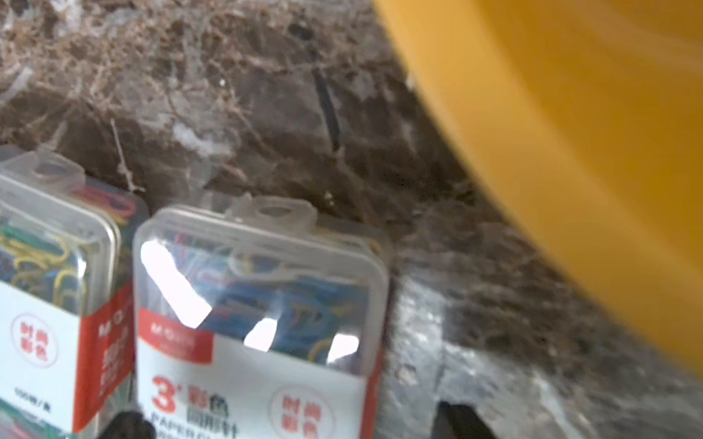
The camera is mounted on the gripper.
What is the depth value of the spot at (151, 316) in millimetres?
104 mm
Checking: how far is the spot at (175, 22) from my camera right now in millimetres?
105 mm
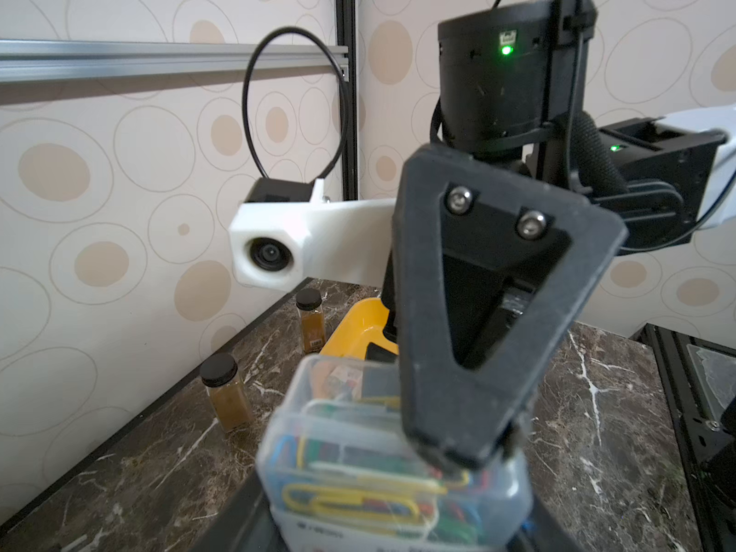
What is the depth value of the spot at (422, 115) in millimetres?
675 mm
Checking: how far is the spot at (649, 513) from my camera right now in millimetres?
365 mm
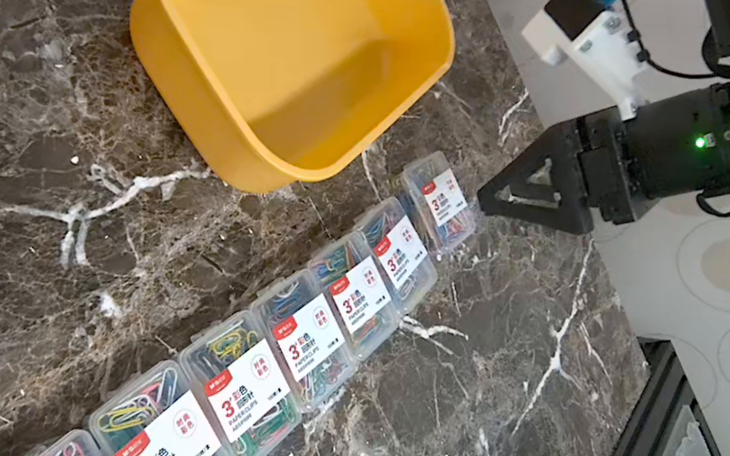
What is the depth value of the spot at (576, 372) in millimetres?
609 mm
Checking: how far is the spot at (320, 394) from my camera right now in millimetres?
362 mm
